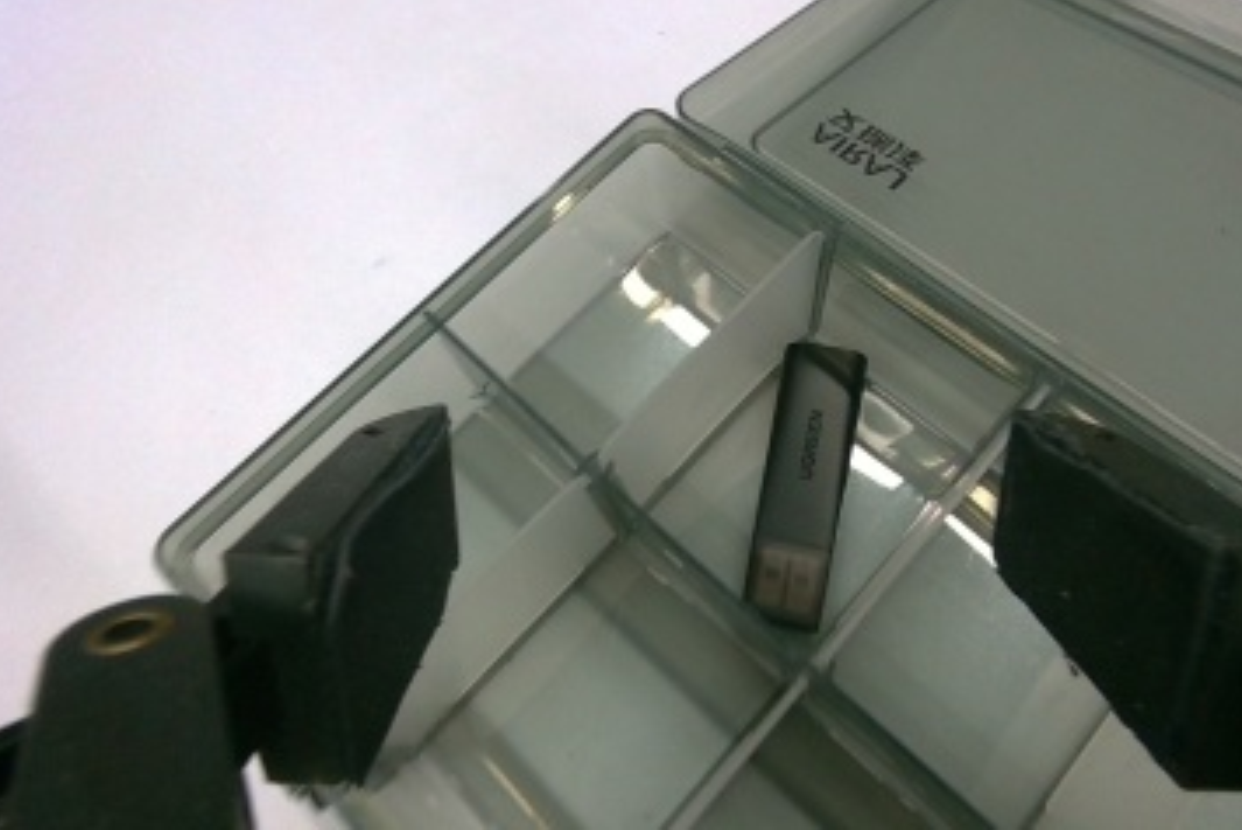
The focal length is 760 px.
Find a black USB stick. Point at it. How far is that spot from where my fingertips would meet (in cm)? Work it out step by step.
Where the fingertips would meet: pixel (719, 467), depth ≈ 11.2 cm
Black USB stick: pixel (823, 376), depth ≈ 16.4 cm
Forward = object depth − fingertip depth = 16.4 − 11.2 = 5.2 cm
Right of the fingertips ≈ 2.7 cm
Down from the fingertips ≈ -1.6 cm
Straight-line distance = √(forward² + right² + down²) = √(5.2² + 2.7² + (-1.6)²) = 6.1 cm
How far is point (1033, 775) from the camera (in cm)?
14.1
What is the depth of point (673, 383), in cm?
13.6
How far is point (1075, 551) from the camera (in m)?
0.083
